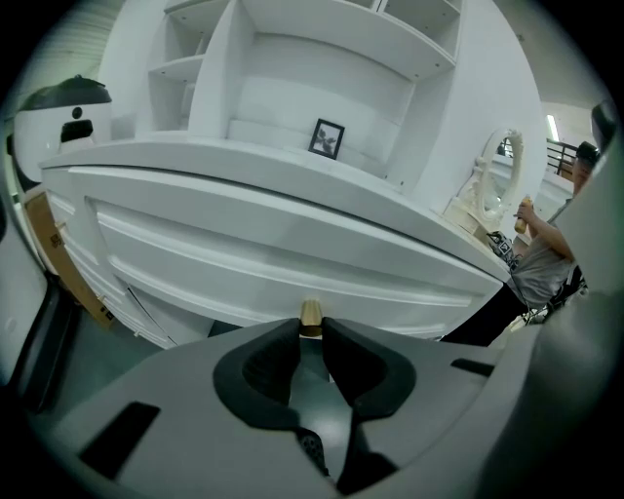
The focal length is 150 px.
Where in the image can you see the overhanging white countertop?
[292, 179]

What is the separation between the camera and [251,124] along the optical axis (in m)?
0.479

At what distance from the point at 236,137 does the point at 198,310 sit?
679 mm

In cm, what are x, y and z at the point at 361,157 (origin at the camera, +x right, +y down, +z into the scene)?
(21.6, -39.8, 57.3)

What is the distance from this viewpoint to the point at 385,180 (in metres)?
0.571

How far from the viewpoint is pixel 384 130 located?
1.676 ft

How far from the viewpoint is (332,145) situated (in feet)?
1.739

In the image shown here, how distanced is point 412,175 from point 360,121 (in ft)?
1.082

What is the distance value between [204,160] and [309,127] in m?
0.639

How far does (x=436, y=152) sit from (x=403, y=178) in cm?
15.2

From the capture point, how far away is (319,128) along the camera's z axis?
50.4 centimetres

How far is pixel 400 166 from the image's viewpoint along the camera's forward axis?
497mm

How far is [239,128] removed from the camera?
1.576 feet

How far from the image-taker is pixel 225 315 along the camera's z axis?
0.124 m

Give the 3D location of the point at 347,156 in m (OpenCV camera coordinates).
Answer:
(0.153, -0.394, 0.568)
